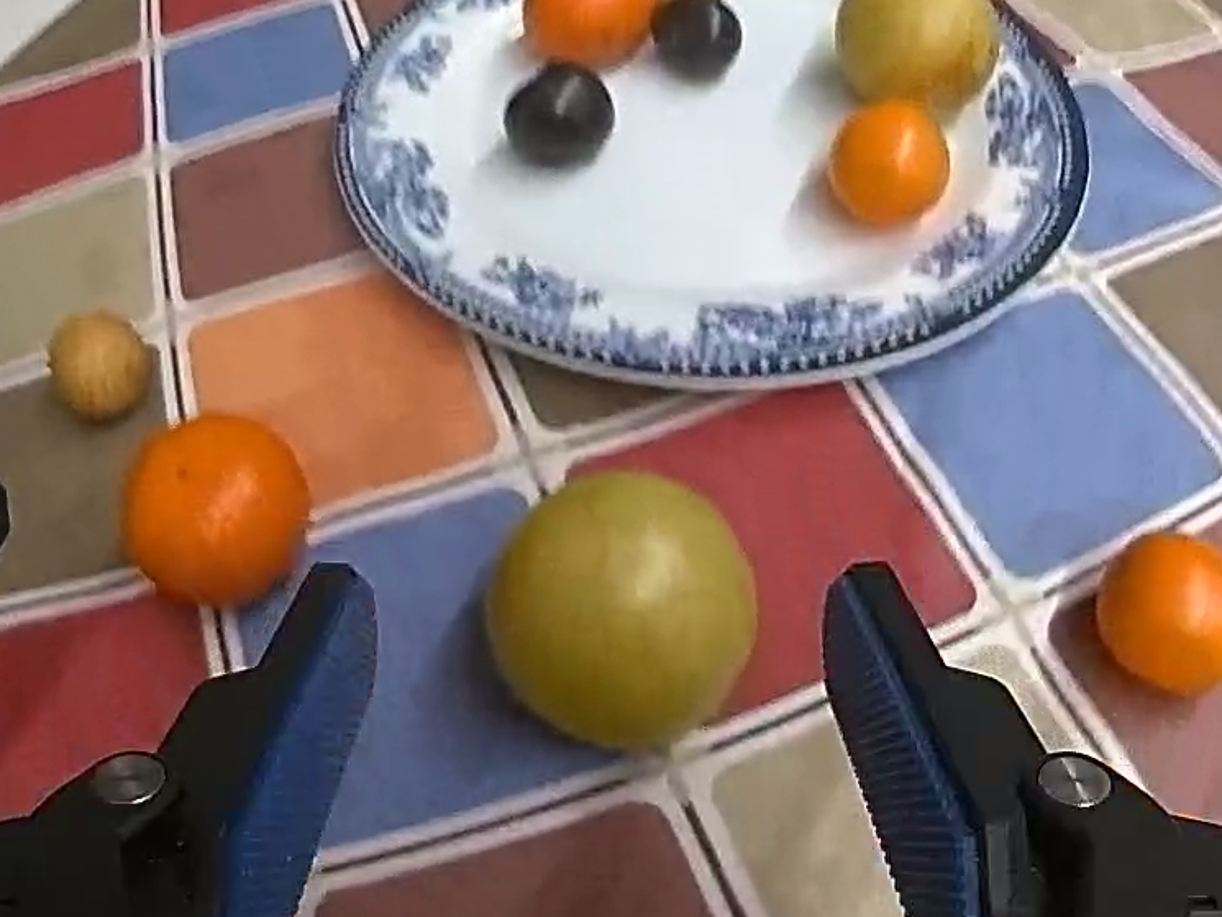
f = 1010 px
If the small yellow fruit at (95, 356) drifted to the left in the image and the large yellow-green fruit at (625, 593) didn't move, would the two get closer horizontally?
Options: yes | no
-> no
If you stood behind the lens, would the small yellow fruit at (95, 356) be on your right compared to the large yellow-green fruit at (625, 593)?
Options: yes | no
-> no
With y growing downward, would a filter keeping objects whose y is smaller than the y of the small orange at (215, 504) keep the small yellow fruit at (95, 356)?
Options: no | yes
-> yes
